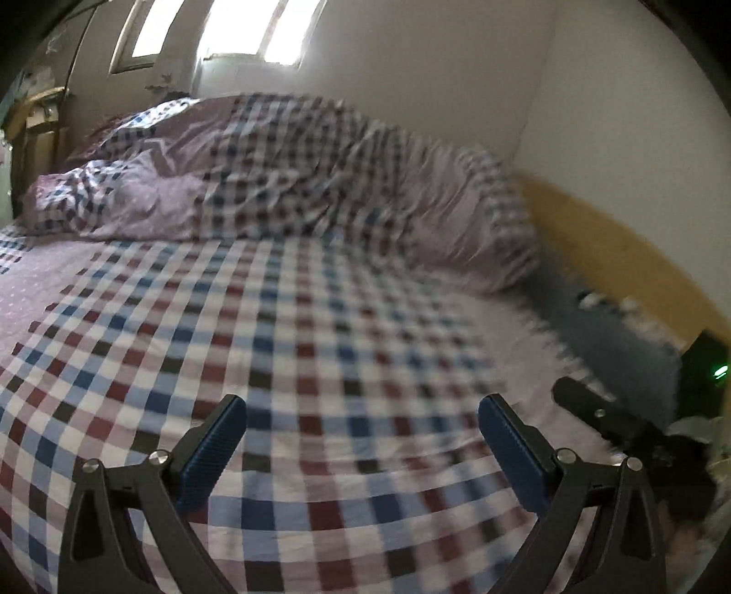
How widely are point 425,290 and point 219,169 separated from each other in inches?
21.12

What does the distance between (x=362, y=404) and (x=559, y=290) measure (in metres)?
0.725

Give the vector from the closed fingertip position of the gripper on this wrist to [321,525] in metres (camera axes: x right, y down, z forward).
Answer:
(-0.027, 0.114, 0.029)

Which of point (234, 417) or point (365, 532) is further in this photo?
point (365, 532)

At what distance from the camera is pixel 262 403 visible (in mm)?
245

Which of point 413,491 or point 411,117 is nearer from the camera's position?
point 413,491

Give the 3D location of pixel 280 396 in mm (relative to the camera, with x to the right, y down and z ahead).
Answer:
(-77, 77, 259)

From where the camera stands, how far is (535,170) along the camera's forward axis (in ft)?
3.380

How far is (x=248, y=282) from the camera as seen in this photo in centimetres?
38.9

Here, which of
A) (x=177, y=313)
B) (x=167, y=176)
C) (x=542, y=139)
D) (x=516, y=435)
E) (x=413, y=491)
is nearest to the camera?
(x=516, y=435)

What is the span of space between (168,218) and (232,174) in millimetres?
185

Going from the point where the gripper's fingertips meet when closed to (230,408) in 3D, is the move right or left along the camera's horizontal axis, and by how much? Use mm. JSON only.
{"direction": "left", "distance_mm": 49}

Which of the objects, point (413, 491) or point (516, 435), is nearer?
point (516, 435)

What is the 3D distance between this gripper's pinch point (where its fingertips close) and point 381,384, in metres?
0.192

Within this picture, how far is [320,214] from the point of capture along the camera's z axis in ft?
1.969

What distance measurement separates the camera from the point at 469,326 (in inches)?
19.23

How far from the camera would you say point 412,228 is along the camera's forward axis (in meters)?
0.676

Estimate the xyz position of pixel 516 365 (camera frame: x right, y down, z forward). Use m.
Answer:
(0.277, 0.086, 0.439)

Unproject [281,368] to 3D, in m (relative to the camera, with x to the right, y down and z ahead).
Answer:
(-0.083, 0.054, 0.287)

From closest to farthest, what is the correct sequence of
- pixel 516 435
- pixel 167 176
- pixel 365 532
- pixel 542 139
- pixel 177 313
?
pixel 516 435, pixel 365 532, pixel 177 313, pixel 167 176, pixel 542 139

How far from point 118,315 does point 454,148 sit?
986mm

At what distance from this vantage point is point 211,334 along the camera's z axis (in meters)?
0.291

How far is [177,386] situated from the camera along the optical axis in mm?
222

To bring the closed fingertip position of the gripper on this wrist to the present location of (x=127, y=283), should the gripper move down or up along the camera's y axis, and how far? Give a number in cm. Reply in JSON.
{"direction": "up", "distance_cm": 8.5}

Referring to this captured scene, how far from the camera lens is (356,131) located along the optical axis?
71.3 centimetres

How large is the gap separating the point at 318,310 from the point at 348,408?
0.508 feet

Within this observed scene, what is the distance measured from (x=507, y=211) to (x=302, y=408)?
0.701m
